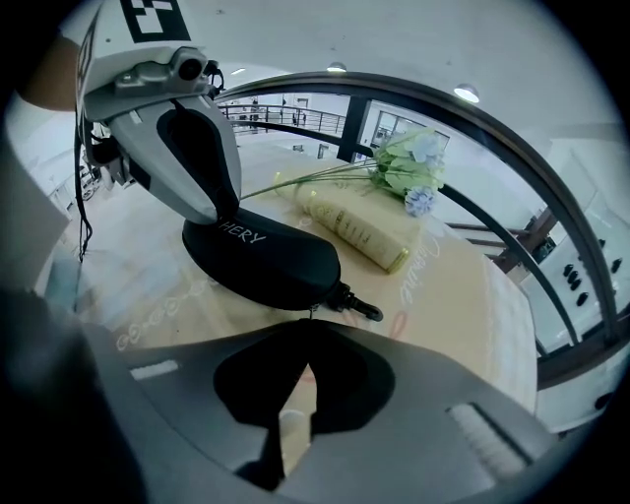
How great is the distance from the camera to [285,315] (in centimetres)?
11.6

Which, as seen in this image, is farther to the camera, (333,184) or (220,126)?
(333,184)

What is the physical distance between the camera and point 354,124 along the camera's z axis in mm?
385

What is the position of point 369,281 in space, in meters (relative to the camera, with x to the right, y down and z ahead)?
(0.060, 0.035, 0.150)

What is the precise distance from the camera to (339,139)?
1.500 ft

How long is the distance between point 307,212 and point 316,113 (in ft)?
18.534

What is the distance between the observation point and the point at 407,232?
0.145m

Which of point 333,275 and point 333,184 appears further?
point 333,184

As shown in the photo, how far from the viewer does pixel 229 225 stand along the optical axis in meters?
0.101

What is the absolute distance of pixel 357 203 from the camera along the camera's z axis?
0.560ft

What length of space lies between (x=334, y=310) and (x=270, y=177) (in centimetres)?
27.8

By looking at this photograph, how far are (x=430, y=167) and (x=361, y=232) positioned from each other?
11.6 cm

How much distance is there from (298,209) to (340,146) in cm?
40.4

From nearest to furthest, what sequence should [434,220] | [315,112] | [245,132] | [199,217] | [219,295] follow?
[199,217]
[219,295]
[434,220]
[245,132]
[315,112]

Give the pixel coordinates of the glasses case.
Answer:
(261, 259)

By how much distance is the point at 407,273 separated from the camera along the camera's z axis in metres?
0.164

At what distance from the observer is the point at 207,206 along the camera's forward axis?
0.269 ft

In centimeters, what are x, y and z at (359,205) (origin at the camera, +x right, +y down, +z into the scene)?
(5.5, -5.1, 16.9)
